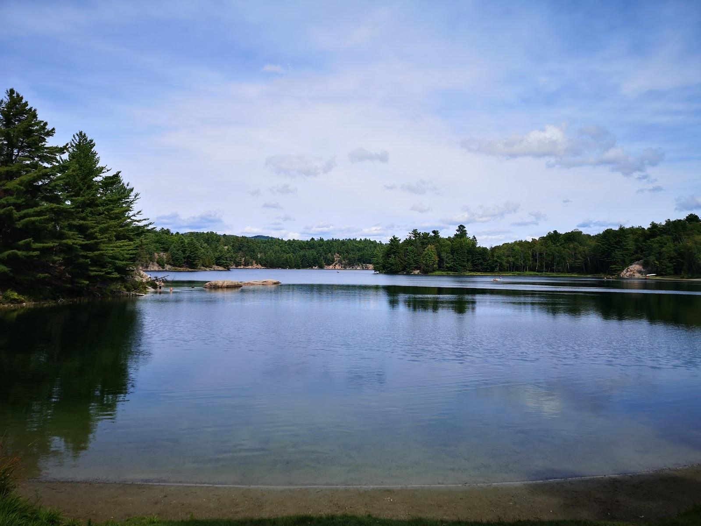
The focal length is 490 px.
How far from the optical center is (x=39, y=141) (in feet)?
135

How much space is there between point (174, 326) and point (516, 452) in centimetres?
2769

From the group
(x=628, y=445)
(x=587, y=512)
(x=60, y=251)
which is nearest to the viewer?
(x=587, y=512)

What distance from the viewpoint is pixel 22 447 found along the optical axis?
11211 millimetres

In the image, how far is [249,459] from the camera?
1097cm

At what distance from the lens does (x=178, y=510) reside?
27.0ft

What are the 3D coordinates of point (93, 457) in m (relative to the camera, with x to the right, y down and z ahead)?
(-5.66, 4.29, 10.83)

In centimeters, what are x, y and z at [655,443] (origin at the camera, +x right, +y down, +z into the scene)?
(784, 463, 1260)

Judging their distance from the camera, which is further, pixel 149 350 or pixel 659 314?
pixel 659 314

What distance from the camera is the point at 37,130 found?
41.0 meters

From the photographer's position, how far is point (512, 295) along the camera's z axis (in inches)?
2731

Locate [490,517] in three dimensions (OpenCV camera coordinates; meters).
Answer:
(2.29, 4.19, 8.06)

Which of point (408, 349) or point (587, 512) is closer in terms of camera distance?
point (587, 512)

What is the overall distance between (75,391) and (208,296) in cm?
4804

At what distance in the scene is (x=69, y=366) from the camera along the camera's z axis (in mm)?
20328

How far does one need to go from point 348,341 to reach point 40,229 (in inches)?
1126

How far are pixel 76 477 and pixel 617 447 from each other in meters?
12.4

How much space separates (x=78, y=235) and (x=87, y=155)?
15106 millimetres

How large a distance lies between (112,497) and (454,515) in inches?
234

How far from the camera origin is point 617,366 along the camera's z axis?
886 inches

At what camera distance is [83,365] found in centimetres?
2056

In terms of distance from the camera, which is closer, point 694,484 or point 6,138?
point 694,484

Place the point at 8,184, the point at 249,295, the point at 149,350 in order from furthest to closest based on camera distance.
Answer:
the point at 249,295
the point at 8,184
the point at 149,350
